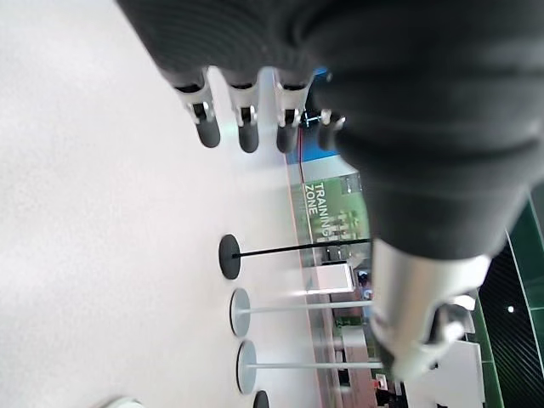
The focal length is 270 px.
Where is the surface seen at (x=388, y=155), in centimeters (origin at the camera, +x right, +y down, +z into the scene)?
(4.9, -2.8, 11.8)

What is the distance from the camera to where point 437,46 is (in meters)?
0.090

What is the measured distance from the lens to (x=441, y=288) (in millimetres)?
145

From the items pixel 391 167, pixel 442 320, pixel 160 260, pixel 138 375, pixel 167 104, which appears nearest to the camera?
pixel 391 167

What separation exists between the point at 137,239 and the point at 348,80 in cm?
85.9

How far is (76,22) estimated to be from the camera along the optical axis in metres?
0.742

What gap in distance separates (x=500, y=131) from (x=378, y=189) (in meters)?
0.050

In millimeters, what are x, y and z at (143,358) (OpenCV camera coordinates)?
(-383, 400, 765)

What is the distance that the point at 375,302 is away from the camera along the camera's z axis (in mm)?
184

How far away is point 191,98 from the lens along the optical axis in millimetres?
203

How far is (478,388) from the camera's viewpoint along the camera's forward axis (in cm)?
114.1

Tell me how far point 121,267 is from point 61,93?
0.470m

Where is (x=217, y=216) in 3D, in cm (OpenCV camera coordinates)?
(-31.6, -1.4, 139.3)

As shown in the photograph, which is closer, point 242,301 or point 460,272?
point 460,272

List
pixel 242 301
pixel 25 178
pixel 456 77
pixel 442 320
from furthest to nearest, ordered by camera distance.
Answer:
pixel 242 301 → pixel 25 178 → pixel 442 320 → pixel 456 77

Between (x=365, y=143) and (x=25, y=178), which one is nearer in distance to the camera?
(x=365, y=143)

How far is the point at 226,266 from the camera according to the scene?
1.402 metres

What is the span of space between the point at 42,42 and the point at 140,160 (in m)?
0.362

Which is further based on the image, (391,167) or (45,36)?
(45,36)

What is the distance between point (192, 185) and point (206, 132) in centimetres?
102.0

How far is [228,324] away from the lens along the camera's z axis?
1.311 metres

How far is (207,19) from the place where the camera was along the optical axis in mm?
130
